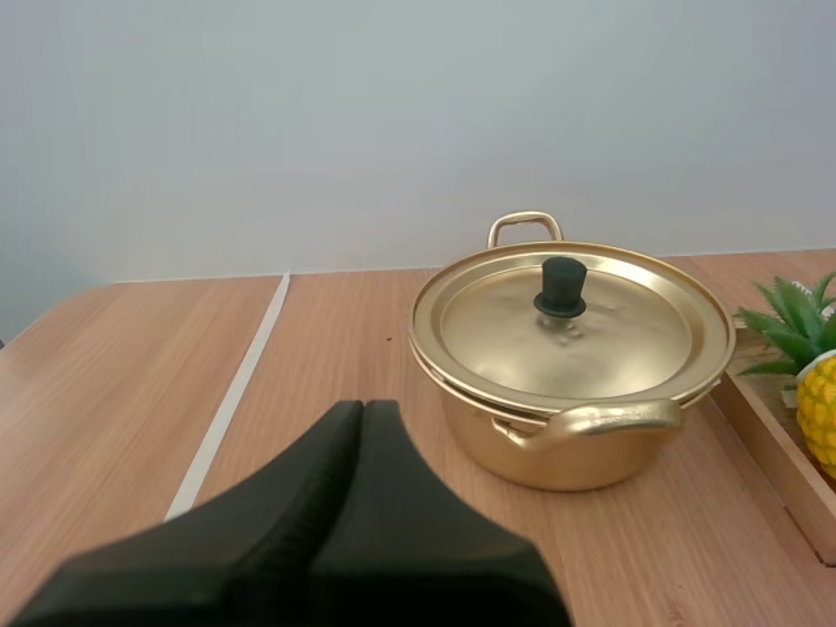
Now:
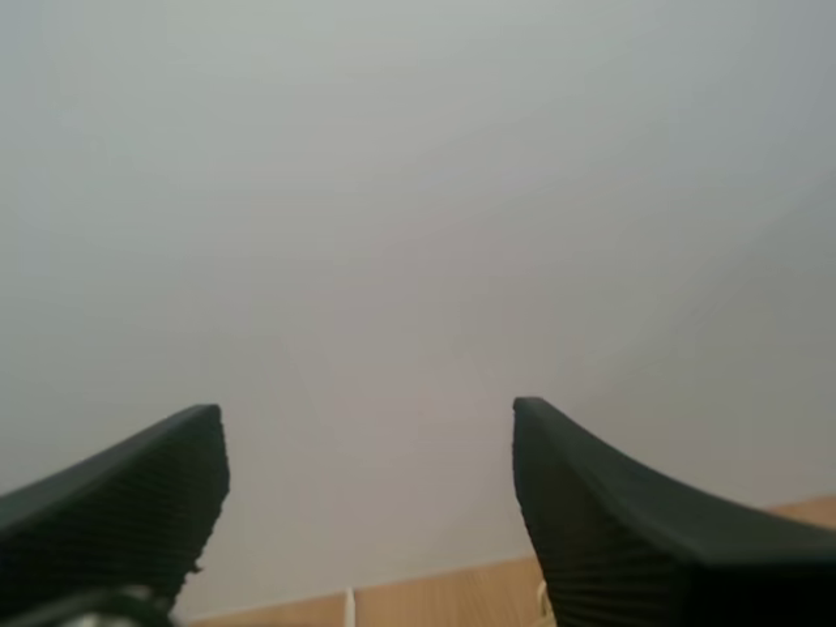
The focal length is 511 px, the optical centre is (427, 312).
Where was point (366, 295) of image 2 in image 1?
out of view
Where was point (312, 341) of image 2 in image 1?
out of view
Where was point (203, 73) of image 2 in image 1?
out of view
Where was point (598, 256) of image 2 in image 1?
out of view
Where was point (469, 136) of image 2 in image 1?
out of view
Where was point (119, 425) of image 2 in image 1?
out of view
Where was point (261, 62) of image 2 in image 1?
out of view
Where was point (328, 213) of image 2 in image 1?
out of view
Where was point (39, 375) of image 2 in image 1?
out of view
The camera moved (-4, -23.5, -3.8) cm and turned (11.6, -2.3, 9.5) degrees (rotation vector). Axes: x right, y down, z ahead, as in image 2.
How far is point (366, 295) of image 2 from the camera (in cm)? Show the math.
In image 1: out of view, so can't triangulate
Depth ≈ 40.3 cm
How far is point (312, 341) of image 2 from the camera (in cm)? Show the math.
In image 1: out of view, so can't triangulate
Depth ≈ 41.4 cm
